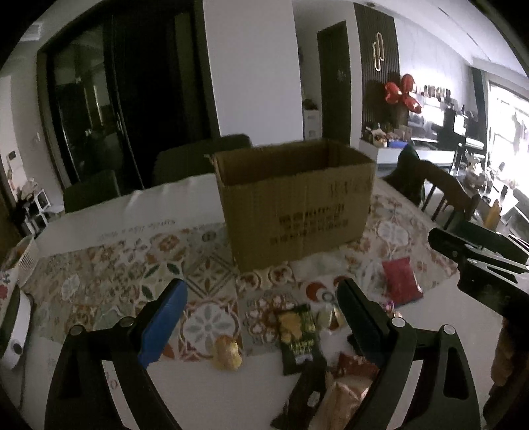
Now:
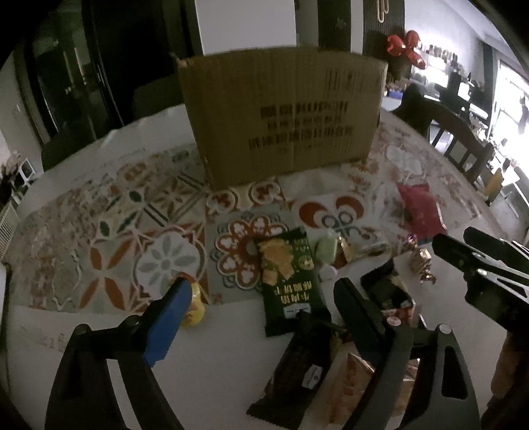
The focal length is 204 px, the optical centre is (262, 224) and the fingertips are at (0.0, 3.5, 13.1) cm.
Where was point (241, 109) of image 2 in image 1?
[265, 220]
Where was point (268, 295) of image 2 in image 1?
[285, 349]
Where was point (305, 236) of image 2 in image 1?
[310, 310]
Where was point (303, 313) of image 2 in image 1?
[308, 360]
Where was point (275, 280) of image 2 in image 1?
[289, 339]
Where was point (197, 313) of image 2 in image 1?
[236, 361]
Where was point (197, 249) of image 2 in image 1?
[232, 318]
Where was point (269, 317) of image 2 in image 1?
[285, 363]
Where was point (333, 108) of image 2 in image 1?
[333, 210]
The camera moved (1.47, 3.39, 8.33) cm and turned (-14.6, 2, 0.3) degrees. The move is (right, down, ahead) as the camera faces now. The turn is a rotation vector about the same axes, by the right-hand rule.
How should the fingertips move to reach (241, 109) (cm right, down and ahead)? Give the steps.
Match in image 1: (265, 220)
Lens distortion: too large to triangulate
Depth by eye ≈ 16.4 cm
Right of the camera ≈ -1.9 cm
Down from the camera ≈ -10.5 cm
From the fingertips = (right, down, depth) - fingertips = (-1.9, -10.5, 16.4) - (0.0, 3.5, 13.1) = (-1.9, -14.0, 3.3) cm
Between the fingers? no
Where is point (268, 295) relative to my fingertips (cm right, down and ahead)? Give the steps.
Match in image 1: (285, 349)
Lens distortion: too large to triangulate
Depth by eye ≈ 14.7 cm
Right of the camera ≈ 0.5 cm
Down from the camera ≈ 5.3 cm
From the fingertips = (right, down, depth) - fingertips = (0.5, 5.3, 14.7) - (0.0, 3.5, 13.1) = (0.5, 1.8, 1.6) cm
Between the fingers? no
